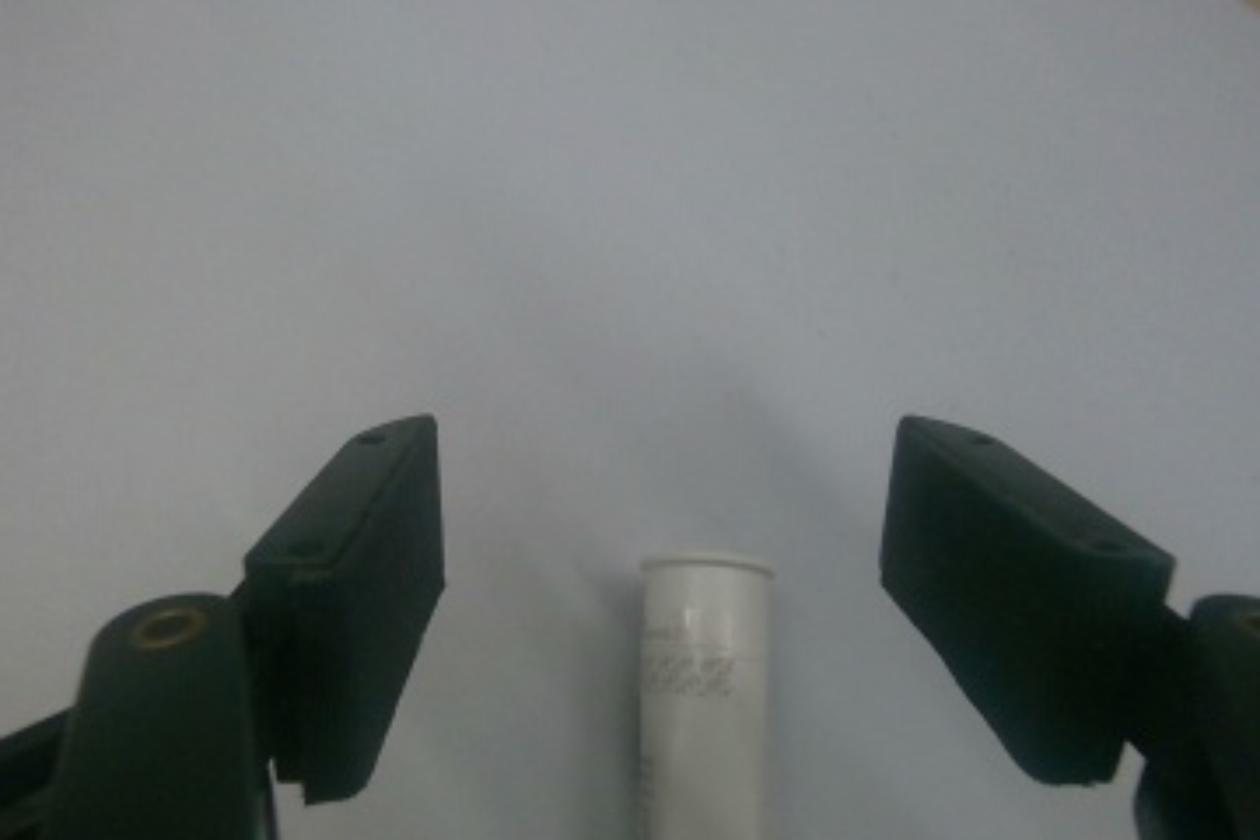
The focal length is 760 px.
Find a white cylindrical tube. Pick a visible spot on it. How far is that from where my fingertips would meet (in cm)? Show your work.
Where the fingertips would meet: pixel (640, 478), depth ≈ 11.2 cm
White cylindrical tube: pixel (708, 603), depth ≈ 13.6 cm
Ahead = object depth - fingertip depth = 13.6 - 11.2 = 2.4 cm
Right of the fingertips ≈ 1.4 cm
Down from the fingertips ≈ 2.4 cm
Total distance = sqrt(ahead^2 + right^2 + down^2) = sqrt(2.4^2 + 1.4^2 + 2.4^2) = 3.7 cm
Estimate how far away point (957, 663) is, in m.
0.09
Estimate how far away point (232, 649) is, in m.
0.06
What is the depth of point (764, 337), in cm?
18.8
